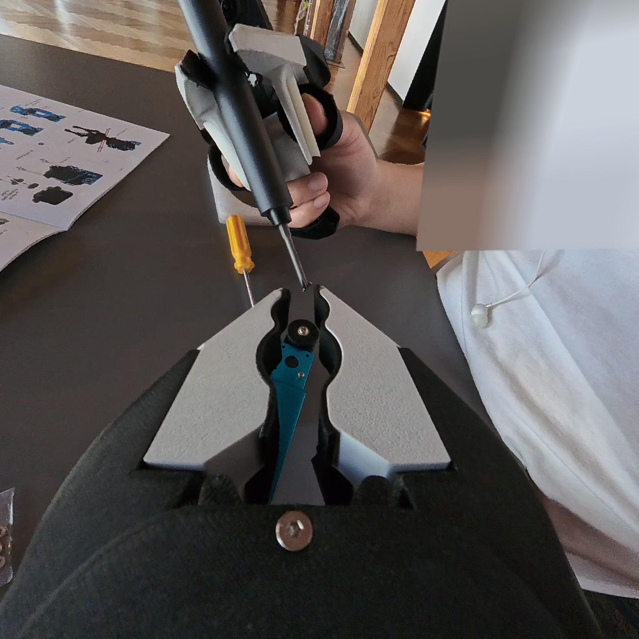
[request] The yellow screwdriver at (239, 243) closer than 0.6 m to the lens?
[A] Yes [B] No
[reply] [A] Yes
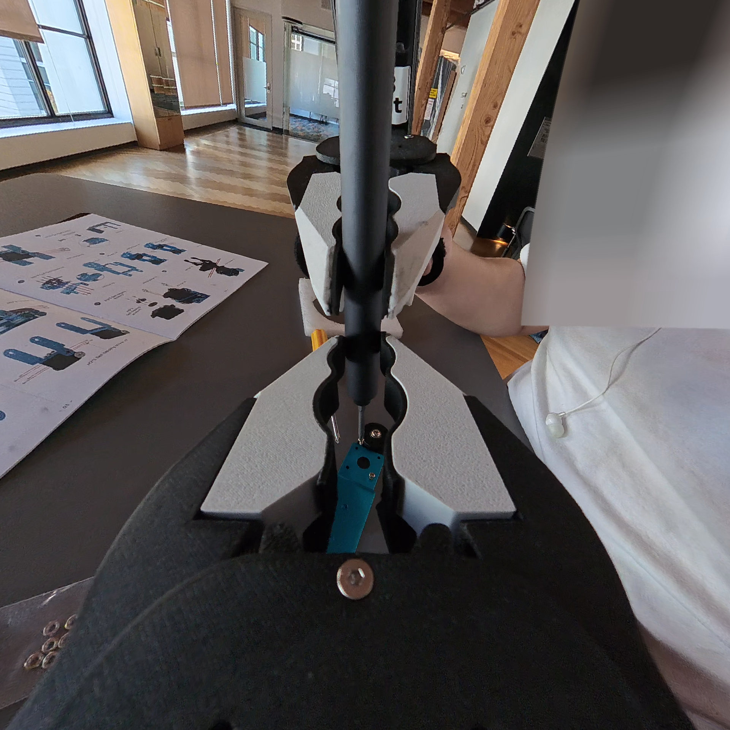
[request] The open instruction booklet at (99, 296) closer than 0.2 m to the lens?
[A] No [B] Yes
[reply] [A] No
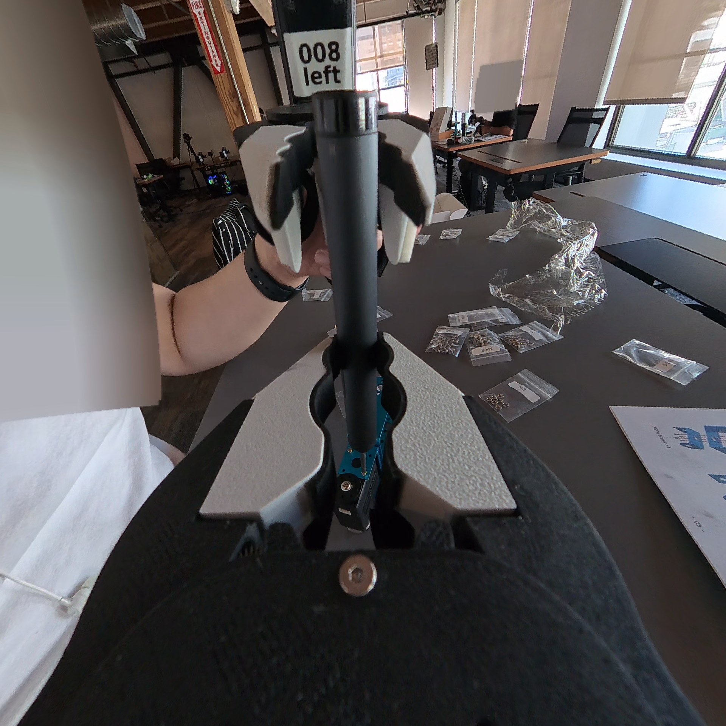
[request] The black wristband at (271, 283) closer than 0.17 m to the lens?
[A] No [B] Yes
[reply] [A] No
